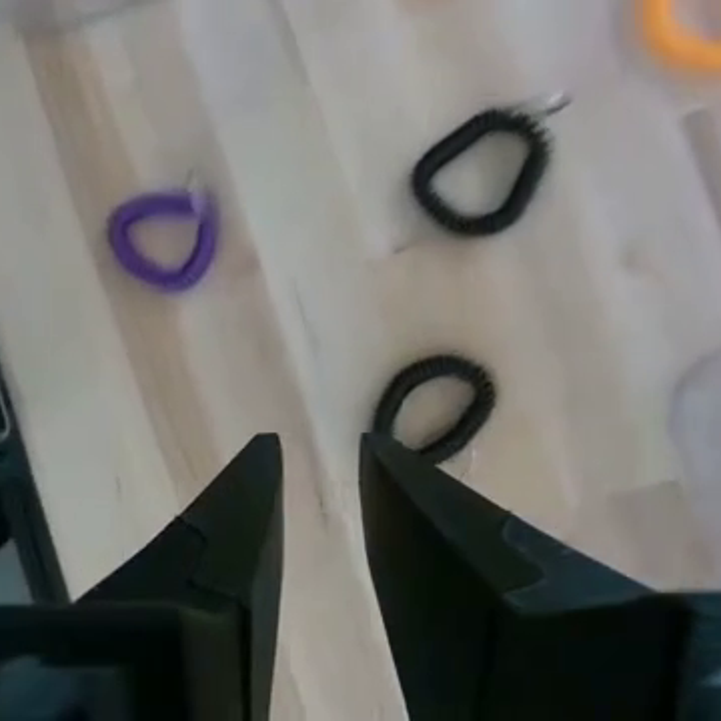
Input: Is the purple spring keychain at pixel x=183, y=203 to the left or right of the gripper in the image?
Output: left
Input: in this photo, which way does the black spring keychain at pixel x=517, y=121 have to slide to end up at the purple spring keychain at pixel x=183, y=203: right or left?
Output: left
Input: Does the distance from the fingertips to the orange keychain at pixel x=695, y=53, in a straight line, come to more than 0.33 m? Answer yes or no.
Output: no
